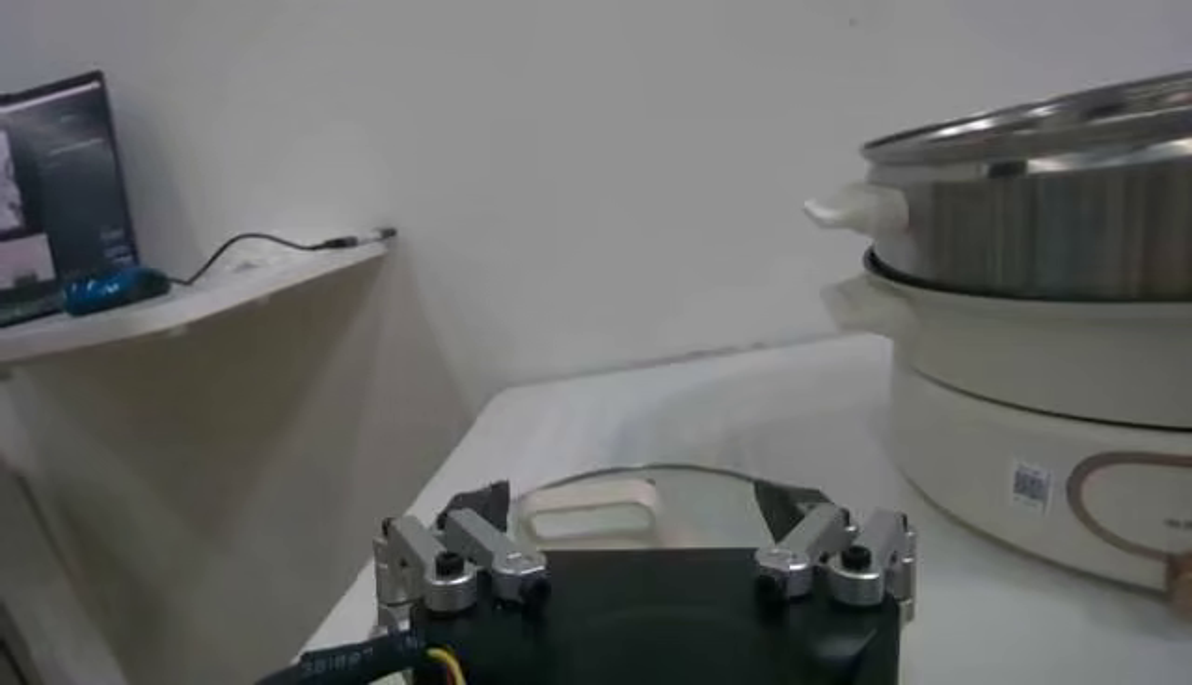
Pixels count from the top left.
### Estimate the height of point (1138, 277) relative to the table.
Its height is 15.6 cm.

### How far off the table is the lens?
The camera is at 23.9 cm.

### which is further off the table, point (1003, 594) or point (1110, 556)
Point (1110, 556) is higher.

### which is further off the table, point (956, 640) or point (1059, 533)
Point (1059, 533) is higher.

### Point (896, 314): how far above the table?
It's 12.7 cm up.

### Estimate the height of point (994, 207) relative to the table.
It's 18.6 cm up.

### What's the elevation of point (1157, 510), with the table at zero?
Its height is 5.3 cm.

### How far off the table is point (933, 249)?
It's 16.5 cm up.

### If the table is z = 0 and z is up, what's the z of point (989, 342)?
It's 12.1 cm up.

